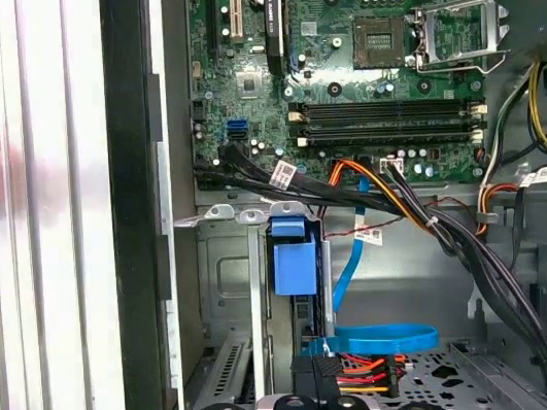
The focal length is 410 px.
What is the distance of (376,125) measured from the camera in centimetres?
33.6

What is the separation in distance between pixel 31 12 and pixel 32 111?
8.6cm

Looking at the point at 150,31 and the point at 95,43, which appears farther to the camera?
the point at 95,43

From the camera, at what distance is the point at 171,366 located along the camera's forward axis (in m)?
0.199

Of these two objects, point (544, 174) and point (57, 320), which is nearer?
point (544, 174)

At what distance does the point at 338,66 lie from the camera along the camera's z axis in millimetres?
342

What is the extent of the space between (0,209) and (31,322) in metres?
0.107

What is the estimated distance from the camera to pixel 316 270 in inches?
8.31

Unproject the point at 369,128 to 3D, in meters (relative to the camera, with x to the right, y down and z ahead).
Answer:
(0.078, -0.062, 0.333)

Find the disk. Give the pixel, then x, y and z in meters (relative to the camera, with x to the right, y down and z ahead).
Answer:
(295, 266), at (0.011, 0.031, 0.205)

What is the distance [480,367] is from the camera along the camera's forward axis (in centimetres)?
31.4

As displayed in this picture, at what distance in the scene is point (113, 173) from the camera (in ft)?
0.626

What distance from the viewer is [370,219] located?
0.303m

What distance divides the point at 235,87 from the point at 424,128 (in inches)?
6.29

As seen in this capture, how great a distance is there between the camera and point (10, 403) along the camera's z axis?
377 mm

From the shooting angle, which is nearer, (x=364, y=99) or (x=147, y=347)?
(x=147, y=347)

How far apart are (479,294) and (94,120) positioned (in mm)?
352

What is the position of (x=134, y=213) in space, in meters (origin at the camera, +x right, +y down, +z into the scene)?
(-0.064, 0.004, 0.191)

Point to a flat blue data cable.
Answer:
(382,336)
